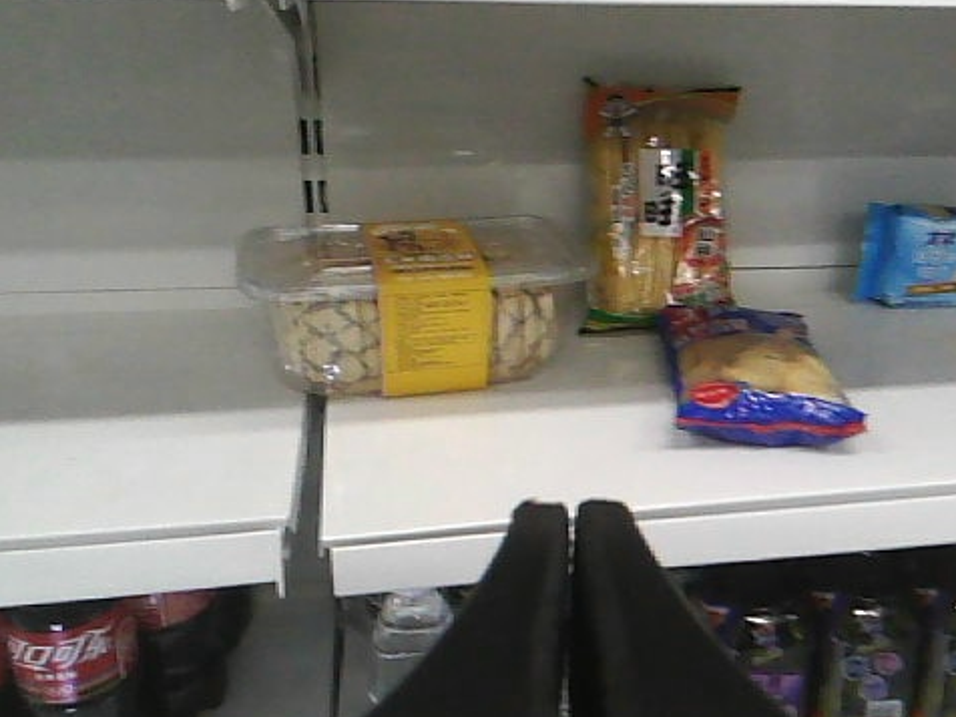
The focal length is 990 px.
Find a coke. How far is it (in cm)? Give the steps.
Location: (73, 649)
Edges: (31, 713), (137, 701)
Size in pixels = √((137 - 31)² + (713 - 701)²) = 107 px
True size ≈ 7.0 cm
Depth = focal length × true size / size in pixels = 990 × 7.0 / 107 = 64.8 cm
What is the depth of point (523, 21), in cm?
79.0
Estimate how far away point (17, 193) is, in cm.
76.5
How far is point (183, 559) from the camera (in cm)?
52.5
